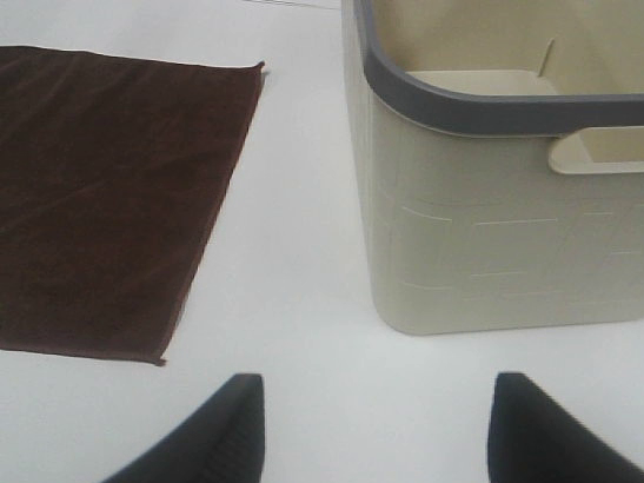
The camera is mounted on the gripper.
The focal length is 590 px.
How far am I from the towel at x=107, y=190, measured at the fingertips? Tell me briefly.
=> Distance from the fingertips to the towel at x=107, y=190: 42.8 centimeters.
